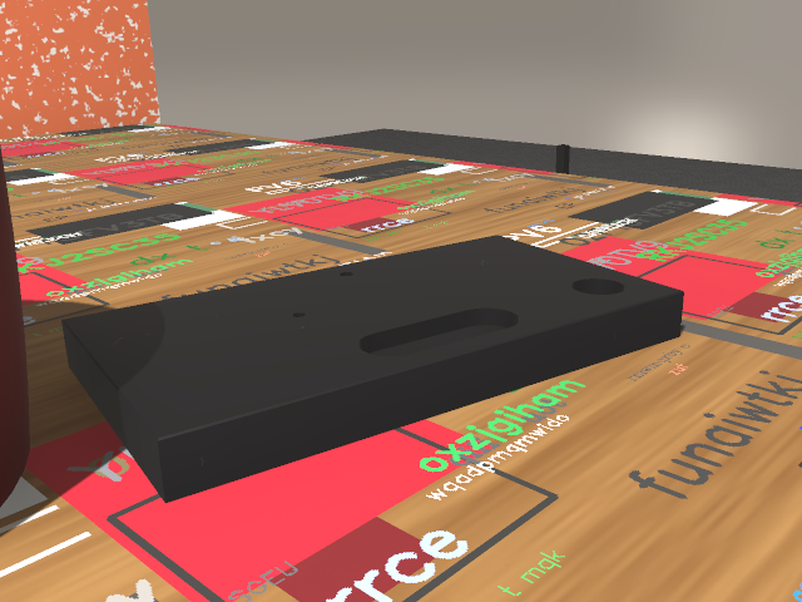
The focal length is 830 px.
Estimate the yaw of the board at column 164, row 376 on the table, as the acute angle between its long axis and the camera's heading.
57°
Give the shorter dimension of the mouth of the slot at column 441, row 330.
0.020 meters
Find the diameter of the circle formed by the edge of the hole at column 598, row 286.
0.018 meters
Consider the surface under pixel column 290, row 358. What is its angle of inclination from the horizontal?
0°
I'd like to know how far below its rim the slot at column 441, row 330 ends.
0.006 meters
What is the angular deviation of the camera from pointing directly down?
71°
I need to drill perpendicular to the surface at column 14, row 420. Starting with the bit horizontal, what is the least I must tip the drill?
6°
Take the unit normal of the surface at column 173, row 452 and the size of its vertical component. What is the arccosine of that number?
90°
